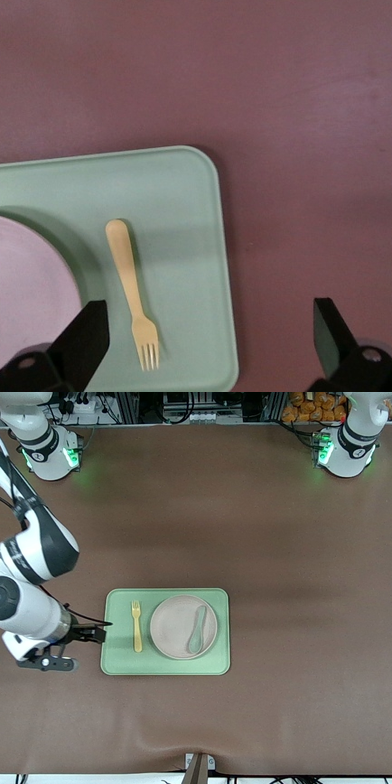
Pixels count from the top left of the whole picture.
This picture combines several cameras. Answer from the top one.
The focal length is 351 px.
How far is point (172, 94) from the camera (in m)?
0.330
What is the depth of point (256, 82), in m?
0.326
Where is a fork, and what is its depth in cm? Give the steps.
Location: (132, 294)
Edges: (114, 220), (154, 368)
Size in the image = sqrt((154 - 114)**2 + (368 - 220)**2) = 153 px
Physical size ~ 16.4 cm
Distance from the camera = focal length * physical size / size in the image = 351 * 16.4 / 153 = 37.6 cm
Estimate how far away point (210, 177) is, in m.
0.336
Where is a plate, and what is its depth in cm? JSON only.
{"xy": [15, 294], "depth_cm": 35.8}
